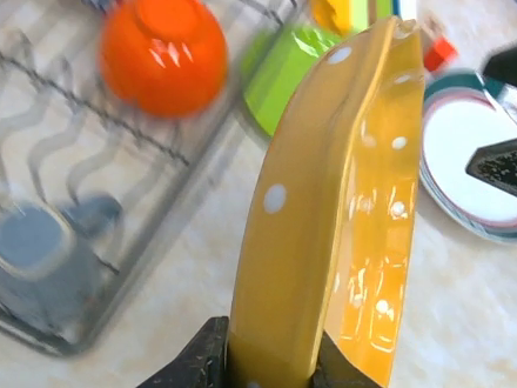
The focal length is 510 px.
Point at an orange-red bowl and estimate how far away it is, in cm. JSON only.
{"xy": [162, 51], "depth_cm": 38.2}
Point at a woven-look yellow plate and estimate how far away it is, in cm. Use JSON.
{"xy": [326, 245], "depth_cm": 11.0}
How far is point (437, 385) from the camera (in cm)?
45.0
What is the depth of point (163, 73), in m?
0.39
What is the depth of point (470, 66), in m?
0.59
